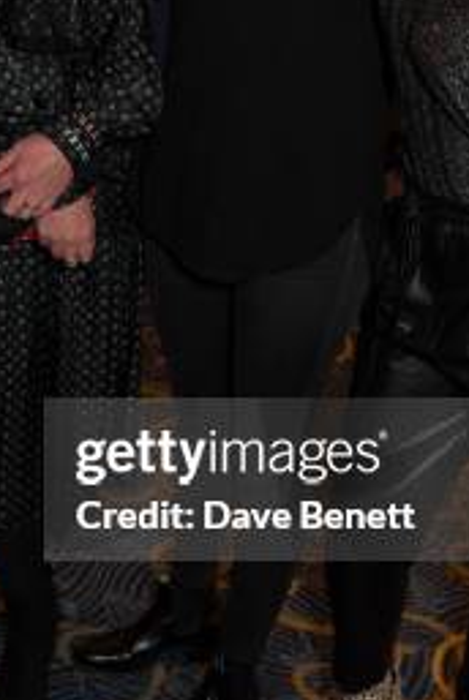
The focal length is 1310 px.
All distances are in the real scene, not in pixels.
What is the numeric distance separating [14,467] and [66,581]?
0.70m

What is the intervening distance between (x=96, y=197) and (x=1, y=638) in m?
0.99

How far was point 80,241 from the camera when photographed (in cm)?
195

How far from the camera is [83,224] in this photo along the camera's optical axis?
194 centimetres

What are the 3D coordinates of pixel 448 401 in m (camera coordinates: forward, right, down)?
(1.92, 0.31, 0.07)

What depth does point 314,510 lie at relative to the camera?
2201mm

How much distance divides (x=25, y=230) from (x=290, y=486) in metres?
0.62

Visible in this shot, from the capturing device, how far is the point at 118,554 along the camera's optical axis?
2.84 metres

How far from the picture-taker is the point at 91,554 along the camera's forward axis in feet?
9.31

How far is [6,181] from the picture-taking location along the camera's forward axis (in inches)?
72.6

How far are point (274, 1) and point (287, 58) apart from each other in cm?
8

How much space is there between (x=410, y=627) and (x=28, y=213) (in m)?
1.32

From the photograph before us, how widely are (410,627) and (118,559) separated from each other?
0.62 metres

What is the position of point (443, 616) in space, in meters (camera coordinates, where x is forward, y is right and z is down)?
(2.78, 0.42, 0.54)

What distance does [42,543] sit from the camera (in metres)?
2.25

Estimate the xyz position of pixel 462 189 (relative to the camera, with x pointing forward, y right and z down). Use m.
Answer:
(1.75, 0.30, -0.22)

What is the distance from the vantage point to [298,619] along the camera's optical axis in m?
2.73

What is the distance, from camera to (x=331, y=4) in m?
1.80
